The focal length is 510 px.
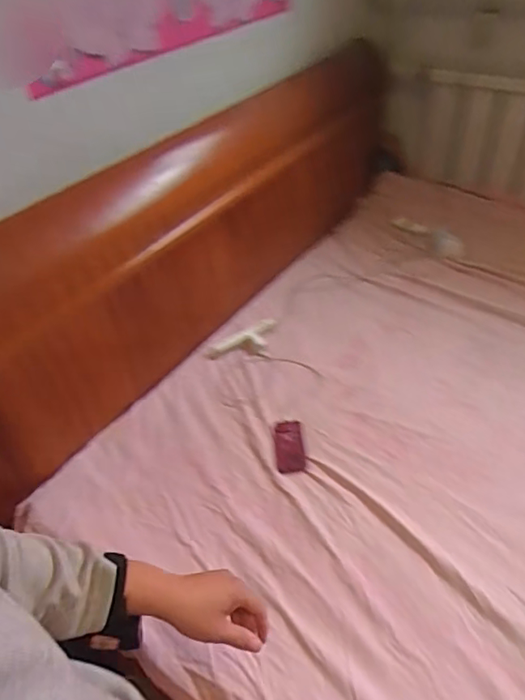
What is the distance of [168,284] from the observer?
136.7 cm

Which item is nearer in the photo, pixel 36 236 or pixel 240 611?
pixel 240 611

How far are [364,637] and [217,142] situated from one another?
48.29 inches

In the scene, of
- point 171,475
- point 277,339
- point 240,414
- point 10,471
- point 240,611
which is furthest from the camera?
point 277,339

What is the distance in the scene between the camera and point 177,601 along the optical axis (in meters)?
0.524

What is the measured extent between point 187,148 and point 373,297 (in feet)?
2.340

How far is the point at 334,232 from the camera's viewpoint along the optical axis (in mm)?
1869

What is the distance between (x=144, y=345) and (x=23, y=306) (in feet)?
1.336

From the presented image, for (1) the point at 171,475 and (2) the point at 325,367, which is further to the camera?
(2) the point at 325,367

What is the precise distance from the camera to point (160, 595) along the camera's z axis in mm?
520

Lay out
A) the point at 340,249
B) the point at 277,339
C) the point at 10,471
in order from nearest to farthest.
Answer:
the point at 10,471 < the point at 277,339 < the point at 340,249

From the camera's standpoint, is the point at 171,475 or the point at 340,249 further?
the point at 340,249

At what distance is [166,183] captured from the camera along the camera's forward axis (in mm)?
1305

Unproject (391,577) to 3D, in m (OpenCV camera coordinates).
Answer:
(0.259, 0.455, 1.028)

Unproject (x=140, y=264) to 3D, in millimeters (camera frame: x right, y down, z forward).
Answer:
(-287, -201, 1210)

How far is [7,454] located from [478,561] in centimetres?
97.8

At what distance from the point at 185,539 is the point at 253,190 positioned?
0.919 metres

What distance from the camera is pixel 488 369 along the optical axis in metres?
1.387

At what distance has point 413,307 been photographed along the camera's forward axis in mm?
1599

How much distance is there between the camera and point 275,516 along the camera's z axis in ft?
3.795

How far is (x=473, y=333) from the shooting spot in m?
1.509

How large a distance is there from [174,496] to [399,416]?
58.9 cm

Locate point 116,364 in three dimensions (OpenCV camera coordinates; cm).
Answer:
(-40.2, 4.1, 141.3)
